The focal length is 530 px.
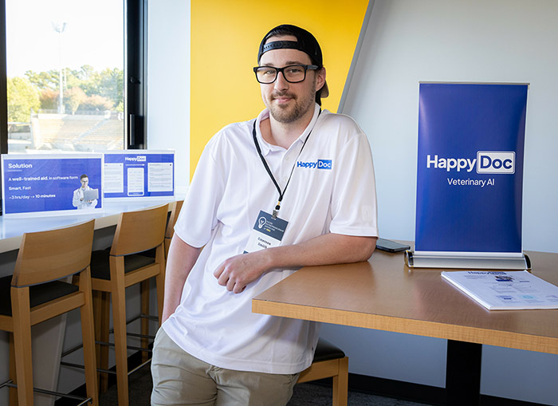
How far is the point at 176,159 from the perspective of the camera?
3965 mm

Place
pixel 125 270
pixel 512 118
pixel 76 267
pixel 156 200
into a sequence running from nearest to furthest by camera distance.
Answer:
pixel 512 118 < pixel 76 267 < pixel 125 270 < pixel 156 200

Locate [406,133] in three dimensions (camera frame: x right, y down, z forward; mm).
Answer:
(756, -410, 3104)

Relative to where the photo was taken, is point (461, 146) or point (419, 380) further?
point (419, 380)

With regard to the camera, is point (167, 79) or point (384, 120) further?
point (167, 79)

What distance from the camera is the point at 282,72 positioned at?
1.70 meters

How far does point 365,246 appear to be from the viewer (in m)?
1.58

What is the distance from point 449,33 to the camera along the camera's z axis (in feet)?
9.82

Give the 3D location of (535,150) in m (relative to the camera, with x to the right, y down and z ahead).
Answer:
(1.41, -0.29, 2.88)

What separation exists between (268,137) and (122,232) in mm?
1234

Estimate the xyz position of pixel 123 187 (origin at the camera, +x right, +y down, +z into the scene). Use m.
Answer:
(-1.02, -0.10, 3.42)

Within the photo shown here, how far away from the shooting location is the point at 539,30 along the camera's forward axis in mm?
2842

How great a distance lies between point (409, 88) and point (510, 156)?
1700 millimetres

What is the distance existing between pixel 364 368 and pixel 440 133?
211 cm

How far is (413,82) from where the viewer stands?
307cm

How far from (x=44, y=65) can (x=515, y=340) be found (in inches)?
123

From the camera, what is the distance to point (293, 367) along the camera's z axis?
5.08 ft

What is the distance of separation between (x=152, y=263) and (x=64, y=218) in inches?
21.7

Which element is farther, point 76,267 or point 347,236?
point 76,267

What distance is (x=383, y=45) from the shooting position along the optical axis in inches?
122

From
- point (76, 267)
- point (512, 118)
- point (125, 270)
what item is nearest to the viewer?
point (512, 118)

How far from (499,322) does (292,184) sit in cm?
77

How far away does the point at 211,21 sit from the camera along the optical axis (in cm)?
364
